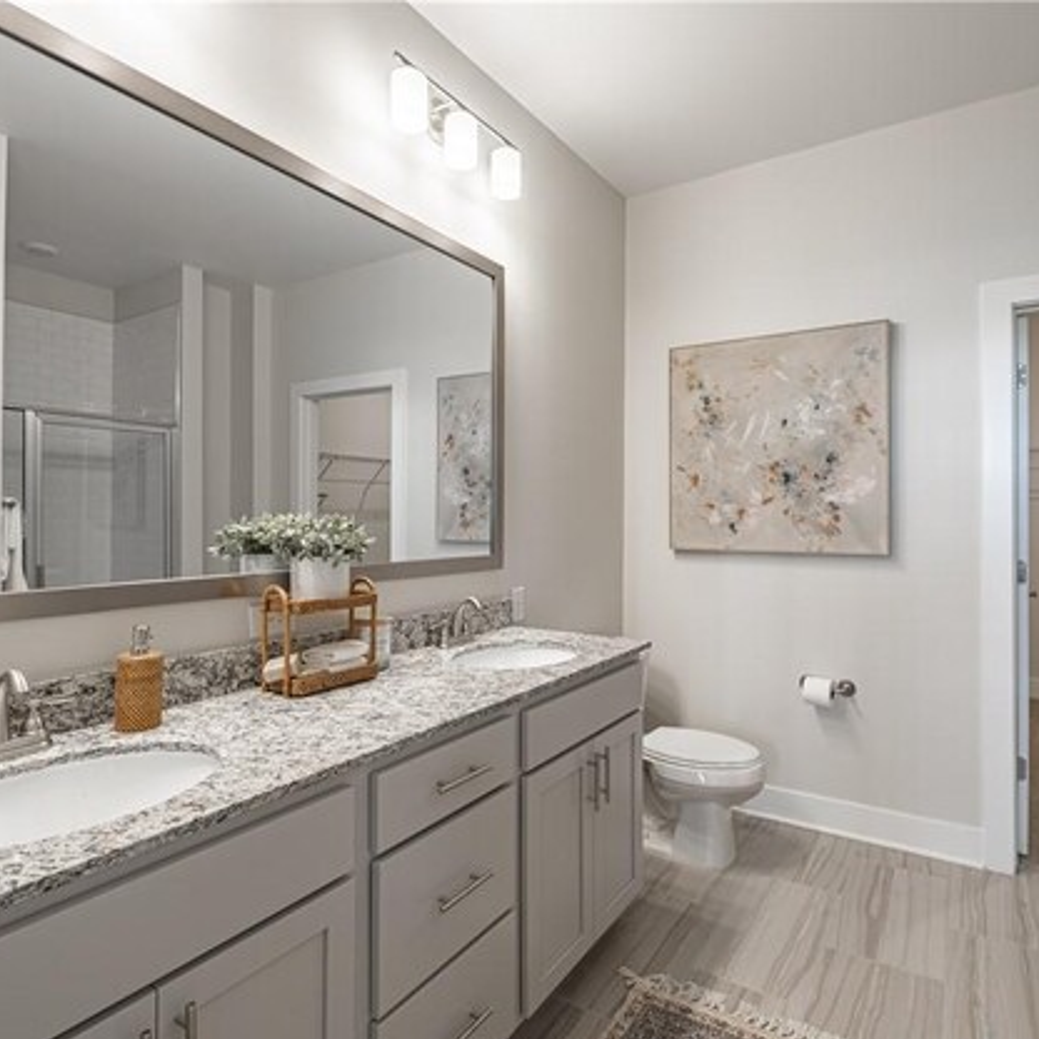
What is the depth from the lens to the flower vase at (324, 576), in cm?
155.2
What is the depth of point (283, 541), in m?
1.570
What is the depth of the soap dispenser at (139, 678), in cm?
120.8
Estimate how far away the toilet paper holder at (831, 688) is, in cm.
267.2
